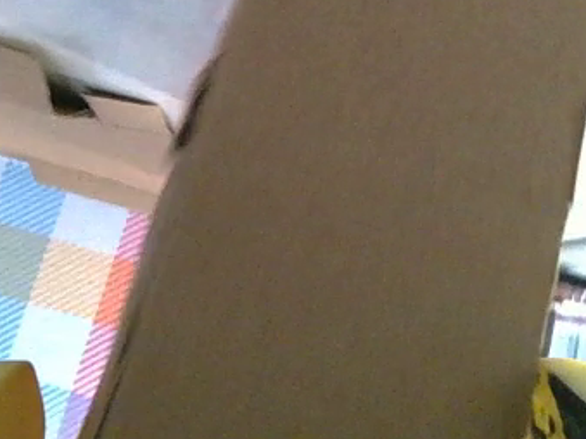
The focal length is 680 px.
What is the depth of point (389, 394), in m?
0.086
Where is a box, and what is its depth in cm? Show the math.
Location: (318, 379)
Endpoints: (193, 124), (568, 206)
Apparent size = √((568 − 193)² + (206 − 124)²) = 384 px
Actual size ≈ 5.2 cm
Distance = focal length × actual size / apparent size = 680 × 5.2 / 384 = 9.2 cm
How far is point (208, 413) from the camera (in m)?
0.082
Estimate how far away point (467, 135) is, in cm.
9.3
